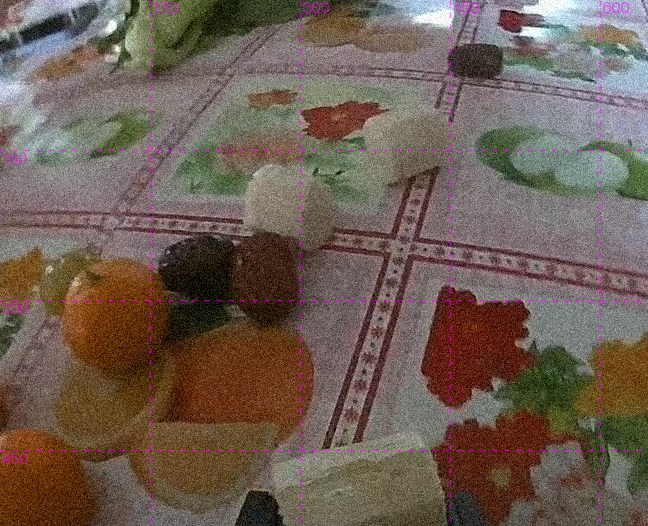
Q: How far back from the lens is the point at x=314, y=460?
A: ~114 mm
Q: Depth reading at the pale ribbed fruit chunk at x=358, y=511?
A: ~103 mm
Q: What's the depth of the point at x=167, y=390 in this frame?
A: ~160 mm
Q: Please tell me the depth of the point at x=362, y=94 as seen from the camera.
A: ~256 mm
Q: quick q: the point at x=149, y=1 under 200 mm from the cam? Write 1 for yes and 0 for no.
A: 0
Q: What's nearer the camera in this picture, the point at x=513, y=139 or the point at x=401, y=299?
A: the point at x=401, y=299
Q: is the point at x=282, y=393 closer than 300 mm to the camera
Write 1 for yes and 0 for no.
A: 1
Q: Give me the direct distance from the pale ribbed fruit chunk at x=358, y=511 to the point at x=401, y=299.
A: ~78 mm
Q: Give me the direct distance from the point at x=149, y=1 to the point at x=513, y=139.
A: ~256 mm
